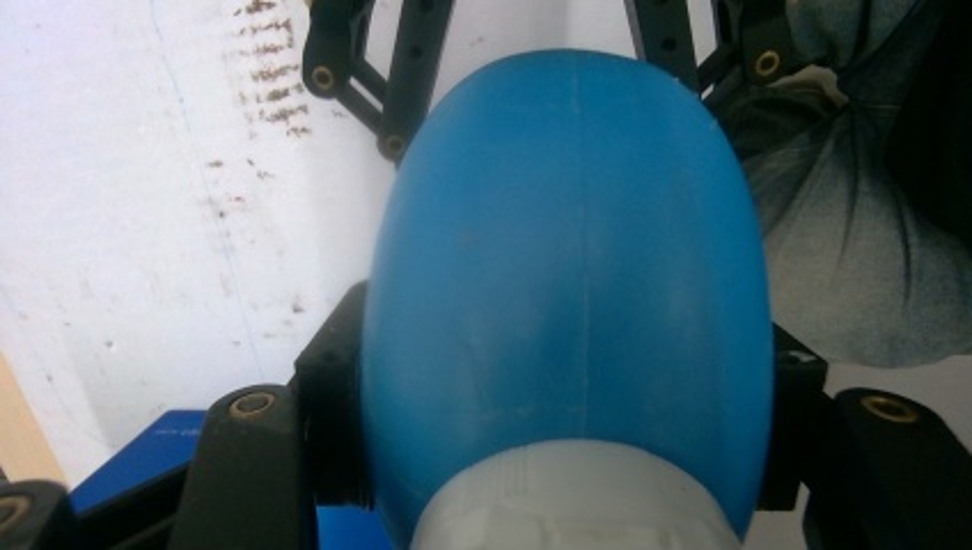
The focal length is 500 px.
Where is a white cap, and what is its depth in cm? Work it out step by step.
Position in the image: (571, 493)
Endpoints: (434, 495), (709, 495)
Size in pixels = 709 - 434 = 275 px
Actual size ~ 3.3 cm
Distance = focal length * actual size / size in pixels = 500 * 3.3 / 275 = 6.0 cm
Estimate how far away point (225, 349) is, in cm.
35.3
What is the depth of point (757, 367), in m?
0.070
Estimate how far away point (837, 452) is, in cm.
6.8
